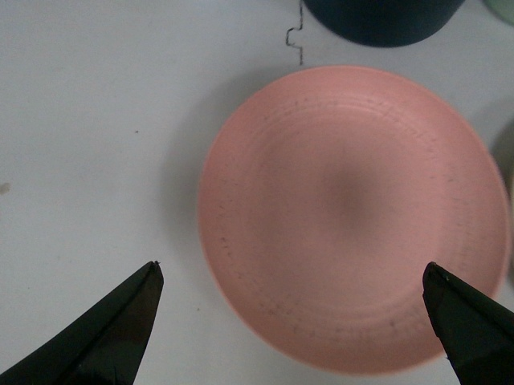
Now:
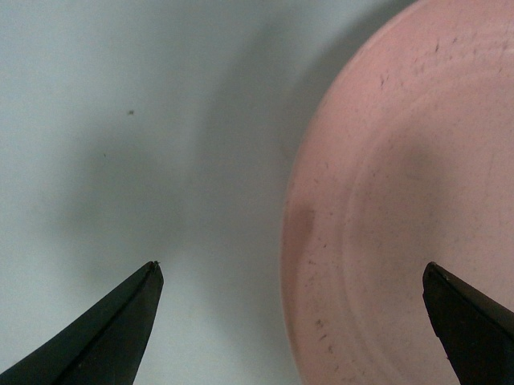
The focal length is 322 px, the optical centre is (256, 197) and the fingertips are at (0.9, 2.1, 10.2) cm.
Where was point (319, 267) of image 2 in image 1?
[226, 211]
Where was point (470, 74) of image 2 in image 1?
[317, 117]
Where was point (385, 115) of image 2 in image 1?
[268, 136]
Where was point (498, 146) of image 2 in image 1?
[331, 155]
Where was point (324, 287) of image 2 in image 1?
[228, 222]
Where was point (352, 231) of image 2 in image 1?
[248, 194]
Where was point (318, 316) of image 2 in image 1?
[223, 235]
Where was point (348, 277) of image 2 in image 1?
[244, 219]
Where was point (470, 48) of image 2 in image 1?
[316, 103]
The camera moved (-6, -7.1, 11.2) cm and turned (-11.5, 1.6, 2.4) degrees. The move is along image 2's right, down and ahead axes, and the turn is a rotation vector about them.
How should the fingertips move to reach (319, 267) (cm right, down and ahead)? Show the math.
Same point in image 1: (226, 211)
Lens distortion: small
Without the rotation = (226, 211) rotated by (11.5, -1.6, -2.4) degrees = (216, 147)
Disparity in y = 147 − 267 = -120 px
Pixels from centre = 147 − 197 = -50 px
Depth = (focal length × move down − pixels from centre × move ahead) / disparity = (322 × (-7.1) − (-50) × 11.2) / (-120) = (-2286.2 − (-560)) / (-120) = -1726.2 / (-120) = 14.4 cm
Right of the camera = (x − centre x) × depth / focal length = (319 − 256) × 14.4 / 322 = 2.8 cm
Down from the camera = (y − centre y) × depth / focal length = (267 − 197) × 14.4 / 322 = 3.1 cm
Offset = (right, down, depth) − fingertips = (2.8, 3.1, 14.4) − (0.9, 2.1, 10.2) = (1.9, 1.0, 4.2) cm
Between the fingers? no
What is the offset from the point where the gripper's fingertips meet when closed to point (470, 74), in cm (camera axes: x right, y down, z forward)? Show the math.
Same point in image 1: (317, 117)
Lens distortion: small
Without the rotation = (317, 117) rotated by (11.5, -1.6, -2.4) degrees = (307, 42)
Disparity in x = 307 − 470 = -163 px
Pixels from centre = 307 − 256 = 51 px
Depth = (focal length × move right − pixels from centre × move ahead) / disparity = (322 × (-6) − 51 × 11.2) / (-163) = (-1932 − 571.2) / (-163) = -2503.2 / (-163) = 15.4 cm
Right of the camera = (x − centre x) × depth / focal length = (470 − 256) × 15.4 / 322 = 10.2 cm
Down from the camera = (y − centre y) × depth / focal length = (74 − 197) × 15.4 / 322 = -5.9 cm
Offset = (right, down, depth) − fingertips = (10.2, -5.9, 15.4) − (0.9, 2.1, 10.2) = (9.3, -8.0, 5.2) cm
Between the fingers? no
